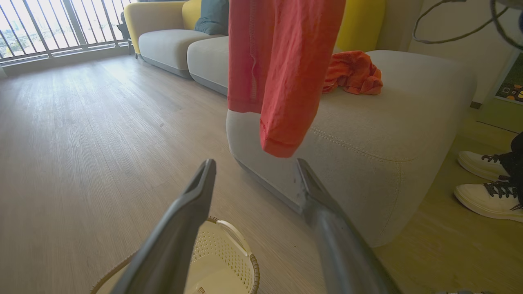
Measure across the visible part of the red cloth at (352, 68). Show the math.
True size ~ 10.2 cm
Opposite edges: (352, 93), (353, 51)
Size in the image = sqrt((353 - 352)**2 + (93 - 51)**2) = 42 px
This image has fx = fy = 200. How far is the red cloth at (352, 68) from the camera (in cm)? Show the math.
Distance from the camera = focal length * true size / size in the image = 200 * 10.2 / 42 = 48.6 cm
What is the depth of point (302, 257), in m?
0.544
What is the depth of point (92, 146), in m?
1.011
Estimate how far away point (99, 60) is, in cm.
272.9
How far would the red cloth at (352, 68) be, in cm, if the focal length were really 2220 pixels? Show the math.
Distance from the camera = focal length * true size / size in the image = 2220 * 10.2 / 42 = 539.1 cm
